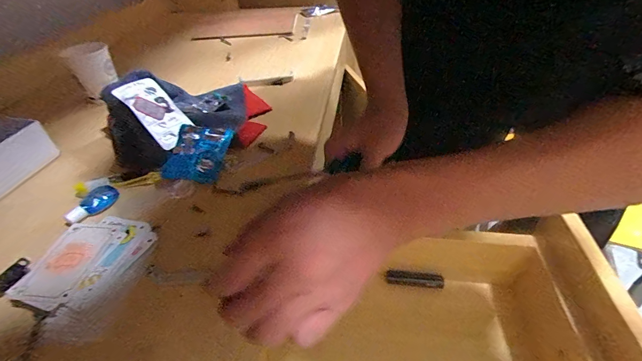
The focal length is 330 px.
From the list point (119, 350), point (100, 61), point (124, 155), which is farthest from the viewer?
point (100, 61)

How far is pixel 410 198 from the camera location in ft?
0.70

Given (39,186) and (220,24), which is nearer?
(39,186)

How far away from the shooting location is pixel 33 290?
282mm

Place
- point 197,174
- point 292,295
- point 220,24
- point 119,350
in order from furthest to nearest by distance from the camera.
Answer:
point 220,24, point 197,174, point 119,350, point 292,295

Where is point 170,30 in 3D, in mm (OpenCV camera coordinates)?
(-457, -455, 1002)

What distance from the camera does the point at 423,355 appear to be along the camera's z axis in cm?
37.3

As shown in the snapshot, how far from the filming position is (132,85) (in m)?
0.42

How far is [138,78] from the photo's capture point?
433 millimetres

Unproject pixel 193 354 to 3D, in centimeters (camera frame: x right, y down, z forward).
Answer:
(-9.8, 13.3, 25.2)

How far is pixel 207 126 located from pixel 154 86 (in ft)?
0.30

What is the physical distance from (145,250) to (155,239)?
13 mm

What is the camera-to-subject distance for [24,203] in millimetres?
396

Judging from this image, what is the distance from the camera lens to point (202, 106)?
1.673ft

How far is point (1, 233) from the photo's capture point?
0.36 m

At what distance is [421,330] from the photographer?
0.40 meters

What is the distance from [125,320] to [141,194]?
0.16 meters

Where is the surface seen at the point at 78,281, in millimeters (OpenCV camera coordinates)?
(-213, 88, 289)

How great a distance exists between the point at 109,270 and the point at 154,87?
0.839ft

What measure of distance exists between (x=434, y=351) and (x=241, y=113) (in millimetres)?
409

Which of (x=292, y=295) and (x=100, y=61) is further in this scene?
(x=100, y=61)

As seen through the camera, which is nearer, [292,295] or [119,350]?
[292,295]

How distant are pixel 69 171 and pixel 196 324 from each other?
1.045 ft
